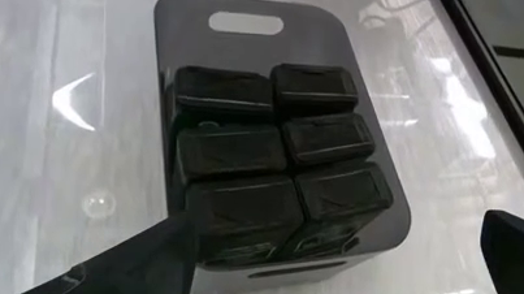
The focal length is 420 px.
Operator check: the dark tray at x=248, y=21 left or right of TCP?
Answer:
Left.
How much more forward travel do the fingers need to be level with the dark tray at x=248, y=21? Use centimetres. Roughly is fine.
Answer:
Approx. 24 centimetres.
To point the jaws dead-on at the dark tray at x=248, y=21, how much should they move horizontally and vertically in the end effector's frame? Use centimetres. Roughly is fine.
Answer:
Left 6 centimetres; up 4 centimetres.
